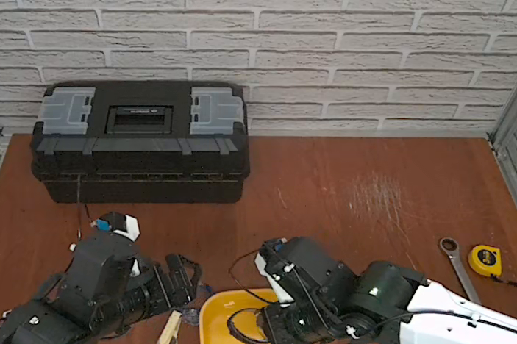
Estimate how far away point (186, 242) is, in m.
1.052
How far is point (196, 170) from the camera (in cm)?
100.8
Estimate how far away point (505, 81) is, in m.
1.166
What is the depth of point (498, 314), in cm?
50.3
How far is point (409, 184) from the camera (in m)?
1.150
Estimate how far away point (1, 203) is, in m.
1.109
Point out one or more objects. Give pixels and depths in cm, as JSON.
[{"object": "black plastic toolbox", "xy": [123, 141], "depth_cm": 97.3}, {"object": "yellow tape measure", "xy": [486, 260], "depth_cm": 99.7}]
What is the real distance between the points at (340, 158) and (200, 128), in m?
0.373
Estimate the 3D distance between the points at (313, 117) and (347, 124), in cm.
8.4
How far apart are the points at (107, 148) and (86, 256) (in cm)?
44.5
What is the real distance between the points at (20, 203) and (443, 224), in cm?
87.1
